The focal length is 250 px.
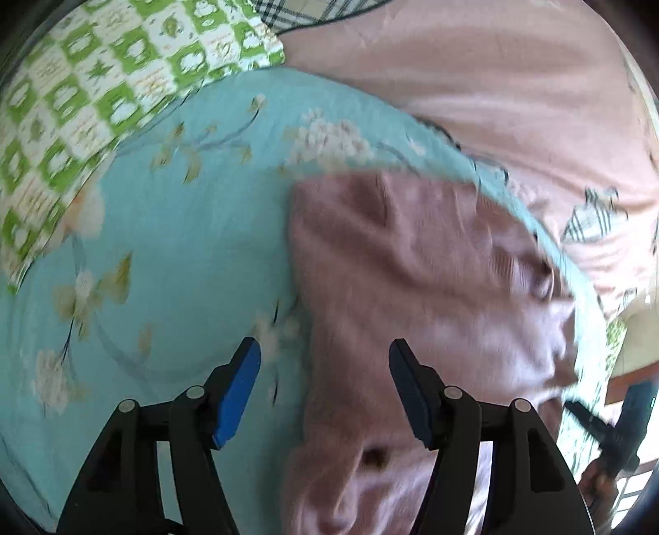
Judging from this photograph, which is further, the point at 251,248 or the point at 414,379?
the point at 251,248

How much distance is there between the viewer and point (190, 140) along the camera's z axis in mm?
207

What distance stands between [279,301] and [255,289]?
0.88 inches

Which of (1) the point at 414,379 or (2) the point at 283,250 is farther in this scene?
(2) the point at 283,250

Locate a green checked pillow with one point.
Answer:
(82, 94)

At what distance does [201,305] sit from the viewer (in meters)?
0.19

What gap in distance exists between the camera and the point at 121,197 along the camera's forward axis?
17.3 cm

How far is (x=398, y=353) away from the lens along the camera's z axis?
0.10m

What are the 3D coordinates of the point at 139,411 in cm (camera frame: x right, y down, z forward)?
(-6.4, 4.6, 6.0)

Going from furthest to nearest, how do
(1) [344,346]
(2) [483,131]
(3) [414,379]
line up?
(2) [483,131], (1) [344,346], (3) [414,379]

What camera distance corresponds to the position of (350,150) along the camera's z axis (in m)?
0.25

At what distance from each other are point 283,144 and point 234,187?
0.07 m

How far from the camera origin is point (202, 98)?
20.1 cm

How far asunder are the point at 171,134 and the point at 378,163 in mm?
232

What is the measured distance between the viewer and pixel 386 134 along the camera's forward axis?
275 millimetres

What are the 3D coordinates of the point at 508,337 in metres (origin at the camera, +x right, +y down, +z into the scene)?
(0.190, 0.064, 0.207)

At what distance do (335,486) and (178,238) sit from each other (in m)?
0.22

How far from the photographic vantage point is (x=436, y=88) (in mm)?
216
